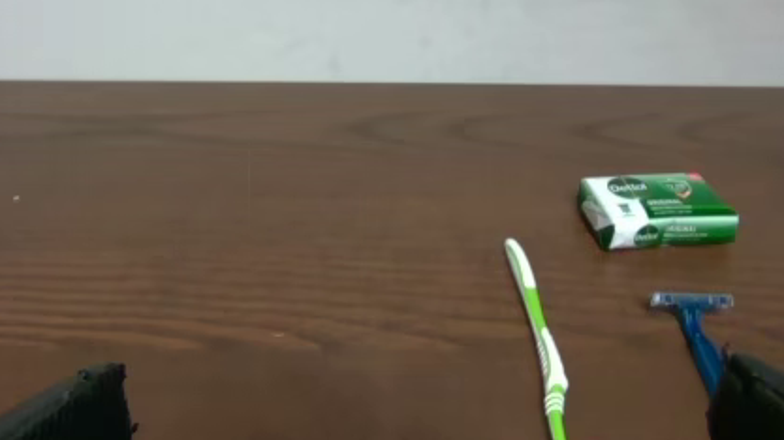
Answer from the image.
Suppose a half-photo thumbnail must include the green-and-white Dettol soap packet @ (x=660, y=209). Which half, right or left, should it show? right
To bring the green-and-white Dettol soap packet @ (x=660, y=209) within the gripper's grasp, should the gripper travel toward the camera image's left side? no
